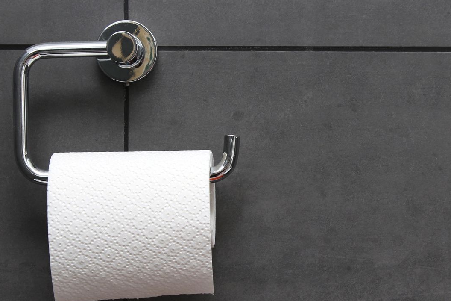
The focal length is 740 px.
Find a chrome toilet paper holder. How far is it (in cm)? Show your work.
Position in the image: (116, 63)
Edges: (14, 80), (238, 137)
Apparent span = √((238 - 14)² + (137 - 80)²) = 231 px
Real span ≈ 14.6 cm
Distance from the camera = focal length · real span / apparent span = 740 · 14.6 / 231 = 46.8 cm
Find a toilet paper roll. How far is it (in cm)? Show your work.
Position in the image: (130, 224)
Edges: (50, 236), (214, 213)
Apparent span = √((214 - 50)² + (236 - 213)²) = 166 px
Real span ≈ 9.8 cm
Distance from the camera = focal length · real span / apparent span = 740 · 9.8 / 166 = 43.7 cm
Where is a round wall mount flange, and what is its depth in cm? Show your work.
Position in the image: (123, 54)
Edges: (125, 81), (130, 21)
Apparent span = √((130 - 125)² + (81 - 21)²) = 60 px
Real span ≈ 4.0 cm
Distance from the camera = focal length · real span / apparent span = 740 · 4.0 / 60 = 49.3 cm
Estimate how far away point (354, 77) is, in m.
0.504
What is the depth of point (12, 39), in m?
0.491
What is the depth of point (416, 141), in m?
0.509
